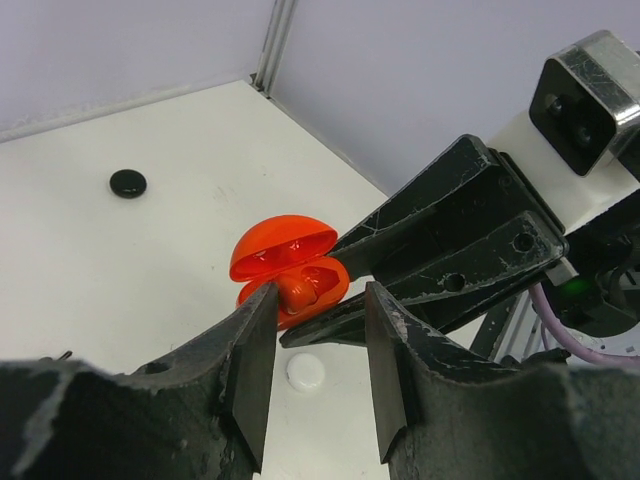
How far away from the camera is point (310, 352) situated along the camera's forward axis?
1.705 ft

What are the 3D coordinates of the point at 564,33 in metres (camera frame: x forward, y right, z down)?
(0.566, 0.350, -0.302)

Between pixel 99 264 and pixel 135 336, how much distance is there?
0.110m

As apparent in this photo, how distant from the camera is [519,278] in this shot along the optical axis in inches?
6.69

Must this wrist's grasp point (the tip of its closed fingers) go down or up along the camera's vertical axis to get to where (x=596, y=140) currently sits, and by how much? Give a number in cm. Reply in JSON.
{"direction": "up", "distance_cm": 5.7}

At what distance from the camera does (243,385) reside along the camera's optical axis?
0.082m

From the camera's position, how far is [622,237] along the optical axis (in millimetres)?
238

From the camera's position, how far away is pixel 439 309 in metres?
0.195

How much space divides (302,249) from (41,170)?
55.2 cm

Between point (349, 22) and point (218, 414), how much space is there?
0.812 metres

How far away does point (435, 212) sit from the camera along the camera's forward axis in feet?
0.631

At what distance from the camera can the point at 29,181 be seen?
1.713 ft

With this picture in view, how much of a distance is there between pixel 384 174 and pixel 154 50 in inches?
19.58

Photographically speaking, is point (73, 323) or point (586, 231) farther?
point (73, 323)

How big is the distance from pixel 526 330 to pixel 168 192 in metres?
0.650

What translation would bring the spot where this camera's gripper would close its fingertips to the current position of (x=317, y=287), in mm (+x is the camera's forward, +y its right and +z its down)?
(13, -1, 1)

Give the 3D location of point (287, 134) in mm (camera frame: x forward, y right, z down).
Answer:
(802, -79, -215)

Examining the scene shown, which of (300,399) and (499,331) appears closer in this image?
(300,399)

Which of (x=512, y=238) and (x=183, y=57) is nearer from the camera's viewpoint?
(x=512, y=238)

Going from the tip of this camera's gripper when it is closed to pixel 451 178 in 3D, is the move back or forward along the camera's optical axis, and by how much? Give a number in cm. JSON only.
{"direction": "forward", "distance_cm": 3.3}

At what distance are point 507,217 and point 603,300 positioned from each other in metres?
0.132

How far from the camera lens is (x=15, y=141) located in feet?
1.814

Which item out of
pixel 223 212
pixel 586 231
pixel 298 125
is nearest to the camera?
pixel 586 231

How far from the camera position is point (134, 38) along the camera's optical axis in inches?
23.80

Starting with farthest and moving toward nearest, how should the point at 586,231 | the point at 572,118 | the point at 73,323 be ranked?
the point at 73,323 → the point at 586,231 → the point at 572,118

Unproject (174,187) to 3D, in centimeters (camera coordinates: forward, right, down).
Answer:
(60.8, -23.7, -8.1)

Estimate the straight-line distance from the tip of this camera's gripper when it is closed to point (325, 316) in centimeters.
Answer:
3.1
